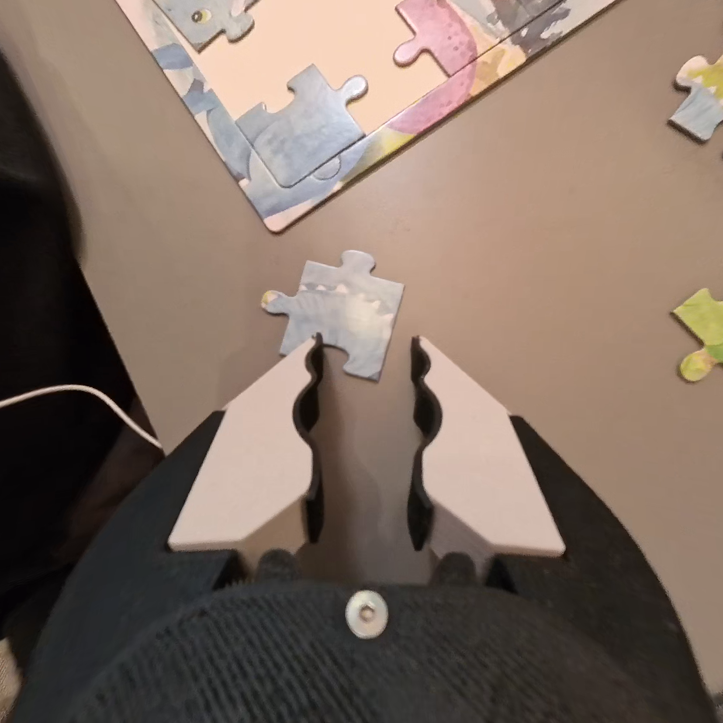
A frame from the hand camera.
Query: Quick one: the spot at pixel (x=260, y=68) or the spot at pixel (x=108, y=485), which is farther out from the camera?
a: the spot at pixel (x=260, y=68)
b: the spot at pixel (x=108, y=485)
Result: b
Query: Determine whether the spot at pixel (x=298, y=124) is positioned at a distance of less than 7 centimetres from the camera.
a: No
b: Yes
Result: a
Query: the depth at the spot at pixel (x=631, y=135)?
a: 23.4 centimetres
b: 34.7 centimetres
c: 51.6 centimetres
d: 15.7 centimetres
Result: d
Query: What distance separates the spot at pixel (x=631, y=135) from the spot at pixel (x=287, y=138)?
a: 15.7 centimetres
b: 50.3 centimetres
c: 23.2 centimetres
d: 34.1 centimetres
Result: a
